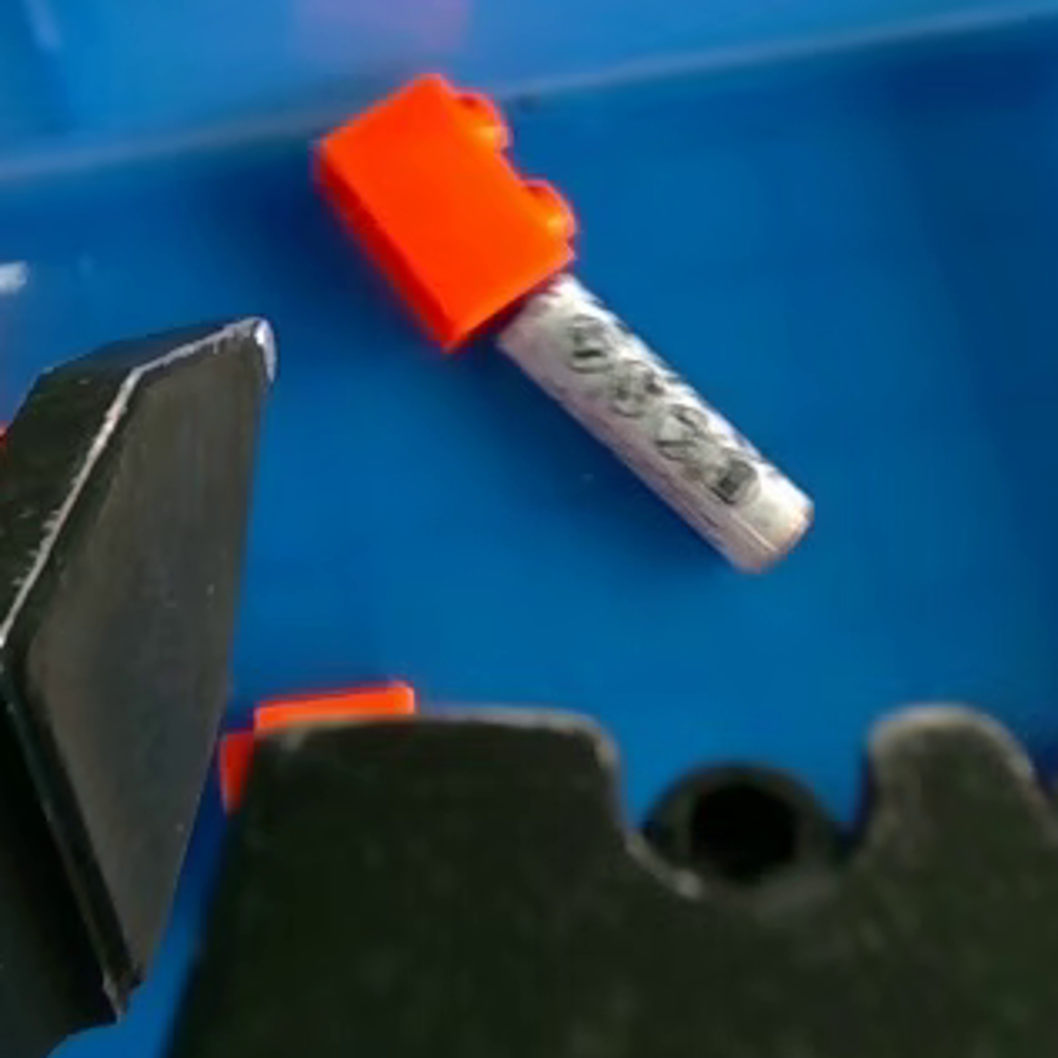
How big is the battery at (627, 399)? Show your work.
Real size ~ 4.6 cm
Opposite edges: (524, 301), (788, 552)
Size in the image = sqrt((788 - 524)**2 + (552 - 301)**2) = 364 px
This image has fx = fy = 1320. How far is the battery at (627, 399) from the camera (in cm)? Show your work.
Distance = focal length * real size / size in the image = 1320 * 4.6 / 364 = 16.7 cm
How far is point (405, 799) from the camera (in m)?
0.052
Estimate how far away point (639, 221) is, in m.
0.186
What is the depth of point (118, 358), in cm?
8.5
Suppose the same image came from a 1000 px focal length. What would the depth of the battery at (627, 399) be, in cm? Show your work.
Distance = focal length * real size / size in the image = 1000 * 4.6 / 364 = 12.6 cm
